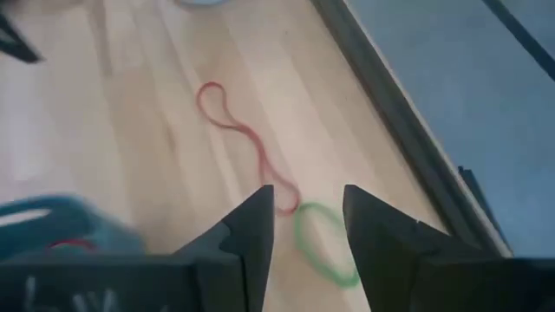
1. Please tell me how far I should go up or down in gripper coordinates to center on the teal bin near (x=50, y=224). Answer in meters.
The gripper should go 0.063 m down.
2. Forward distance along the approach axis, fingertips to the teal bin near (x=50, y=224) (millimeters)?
77 mm from the fingertips.
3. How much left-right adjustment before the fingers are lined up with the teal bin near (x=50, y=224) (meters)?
My estimate is 0.176 m left.
